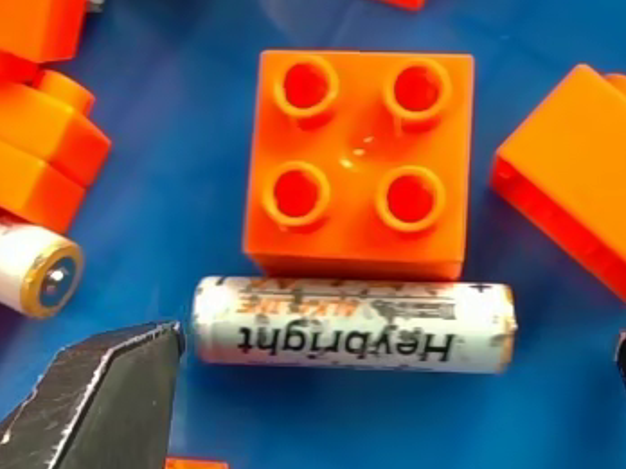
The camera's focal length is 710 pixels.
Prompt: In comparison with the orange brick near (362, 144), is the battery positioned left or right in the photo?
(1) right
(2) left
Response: 2

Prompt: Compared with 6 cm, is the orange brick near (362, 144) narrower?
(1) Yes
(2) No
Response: 1

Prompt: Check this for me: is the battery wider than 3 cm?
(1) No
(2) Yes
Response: 1

